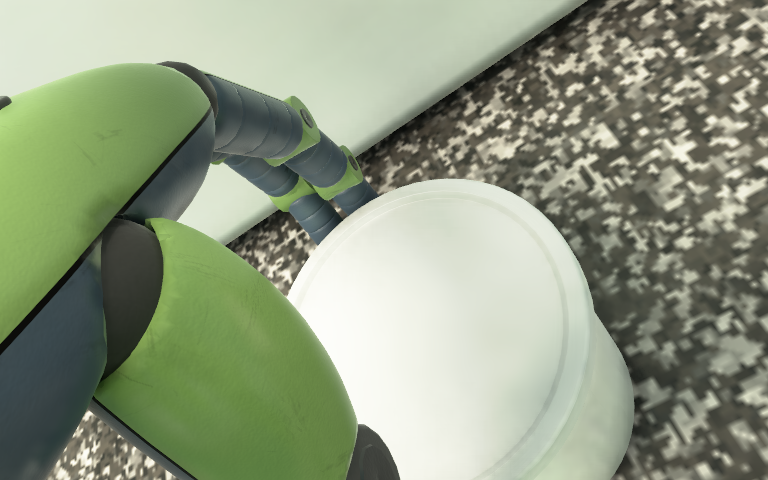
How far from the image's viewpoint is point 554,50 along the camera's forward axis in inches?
12.85

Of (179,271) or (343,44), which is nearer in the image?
(179,271)

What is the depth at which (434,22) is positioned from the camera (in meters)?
0.292

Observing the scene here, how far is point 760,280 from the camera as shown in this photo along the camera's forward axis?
231 millimetres

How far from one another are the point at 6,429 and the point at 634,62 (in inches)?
12.10

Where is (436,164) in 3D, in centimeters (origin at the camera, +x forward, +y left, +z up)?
(33.4, -2.9, 4.1)

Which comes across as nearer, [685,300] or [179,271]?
[179,271]

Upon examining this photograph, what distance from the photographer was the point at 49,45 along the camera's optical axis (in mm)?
246

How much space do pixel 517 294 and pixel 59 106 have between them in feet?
0.406

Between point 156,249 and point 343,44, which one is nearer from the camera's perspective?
point 156,249

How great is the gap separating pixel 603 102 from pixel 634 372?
13.3cm

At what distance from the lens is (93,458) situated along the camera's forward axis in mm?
372

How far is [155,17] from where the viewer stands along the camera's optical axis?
9.84 inches

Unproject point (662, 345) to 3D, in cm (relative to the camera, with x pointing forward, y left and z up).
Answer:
(23.9, -10.9, -4.1)

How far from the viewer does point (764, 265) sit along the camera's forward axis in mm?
232

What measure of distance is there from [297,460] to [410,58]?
248 mm

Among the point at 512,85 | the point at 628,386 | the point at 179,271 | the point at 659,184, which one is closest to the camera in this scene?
the point at 179,271

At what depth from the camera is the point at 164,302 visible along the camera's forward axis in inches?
3.02

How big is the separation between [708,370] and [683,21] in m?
0.170

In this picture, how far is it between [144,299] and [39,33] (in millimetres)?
215

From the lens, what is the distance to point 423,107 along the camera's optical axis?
13.19 inches

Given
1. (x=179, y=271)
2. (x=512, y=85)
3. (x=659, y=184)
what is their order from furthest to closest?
(x=512, y=85), (x=659, y=184), (x=179, y=271)

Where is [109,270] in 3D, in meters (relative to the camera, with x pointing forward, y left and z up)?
(0.075, 0.034, -0.004)
